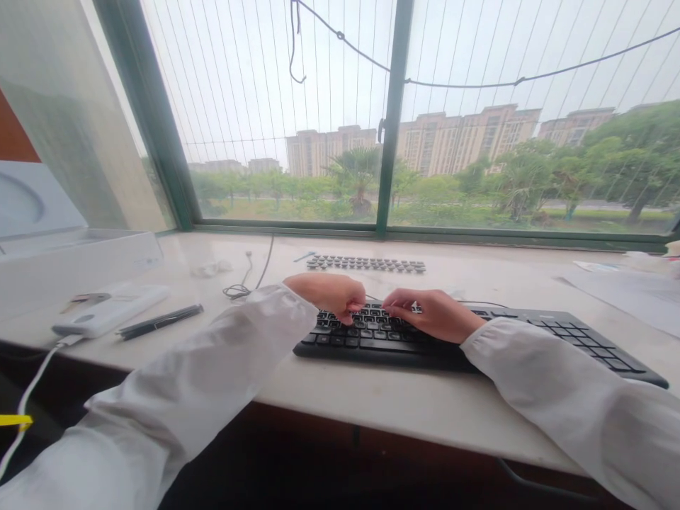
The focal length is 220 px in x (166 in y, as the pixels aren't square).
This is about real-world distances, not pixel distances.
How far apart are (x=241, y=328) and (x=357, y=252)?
0.533 meters

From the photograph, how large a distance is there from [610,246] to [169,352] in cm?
121.8

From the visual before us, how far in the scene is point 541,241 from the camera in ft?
2.607

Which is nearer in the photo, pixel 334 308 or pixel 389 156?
pixel 334 308

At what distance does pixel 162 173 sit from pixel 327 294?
1131 mm

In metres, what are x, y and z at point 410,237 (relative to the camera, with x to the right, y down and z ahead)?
(0.280, -0.093, 0.874)

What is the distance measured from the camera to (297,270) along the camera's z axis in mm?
579

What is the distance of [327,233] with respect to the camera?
1001 mm

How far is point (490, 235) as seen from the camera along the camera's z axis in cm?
80.0

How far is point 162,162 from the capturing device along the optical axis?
899 mm

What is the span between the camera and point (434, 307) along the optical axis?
0.937 feet

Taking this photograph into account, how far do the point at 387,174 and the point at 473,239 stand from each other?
17.59 inches

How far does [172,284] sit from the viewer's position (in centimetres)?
48.3

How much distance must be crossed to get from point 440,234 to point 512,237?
24.1 centimetres

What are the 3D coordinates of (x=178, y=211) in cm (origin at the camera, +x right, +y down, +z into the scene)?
(-75.9, -27.3, 101.5)

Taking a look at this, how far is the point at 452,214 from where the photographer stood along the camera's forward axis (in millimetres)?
5241

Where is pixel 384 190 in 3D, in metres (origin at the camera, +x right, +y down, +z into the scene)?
(0.154, -0.295, 0.763)

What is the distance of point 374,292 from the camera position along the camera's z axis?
478 millimetres

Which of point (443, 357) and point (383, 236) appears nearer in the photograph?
point (443, 357)

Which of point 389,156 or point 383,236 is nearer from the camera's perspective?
point 389,156

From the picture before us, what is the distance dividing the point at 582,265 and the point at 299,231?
96.0 cm
